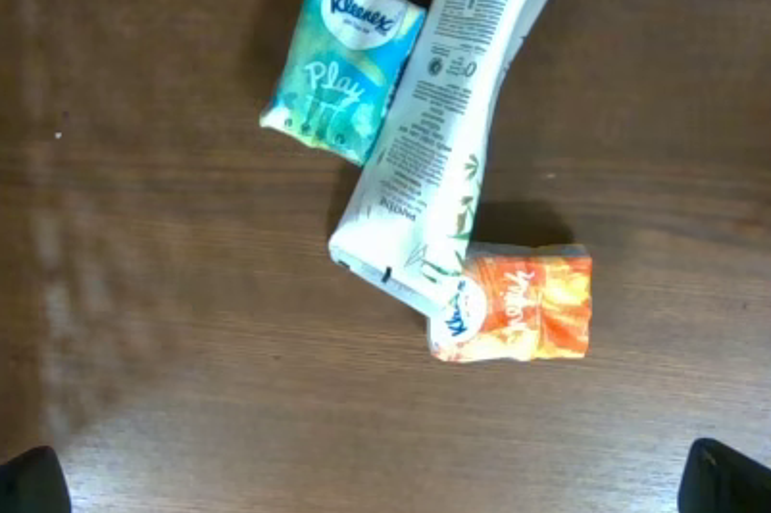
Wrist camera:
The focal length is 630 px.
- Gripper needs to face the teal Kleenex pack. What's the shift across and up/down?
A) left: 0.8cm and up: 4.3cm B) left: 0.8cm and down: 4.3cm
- A
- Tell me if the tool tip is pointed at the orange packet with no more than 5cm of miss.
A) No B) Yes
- A
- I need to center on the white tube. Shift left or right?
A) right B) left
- A
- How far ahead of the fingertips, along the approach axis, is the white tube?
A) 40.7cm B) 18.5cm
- B
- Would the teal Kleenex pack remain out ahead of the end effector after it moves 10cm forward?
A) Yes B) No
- A
